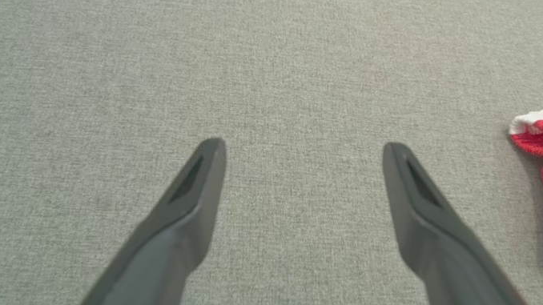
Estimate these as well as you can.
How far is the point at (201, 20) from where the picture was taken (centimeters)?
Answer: 27 centimeters.
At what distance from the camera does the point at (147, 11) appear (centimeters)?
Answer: 26 centimeters.
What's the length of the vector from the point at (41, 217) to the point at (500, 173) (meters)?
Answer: 0.25 meters.
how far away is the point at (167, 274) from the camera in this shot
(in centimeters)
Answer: 7 centimeters.
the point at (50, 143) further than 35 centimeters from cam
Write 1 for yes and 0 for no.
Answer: 0
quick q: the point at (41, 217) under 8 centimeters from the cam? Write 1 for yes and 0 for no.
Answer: 0
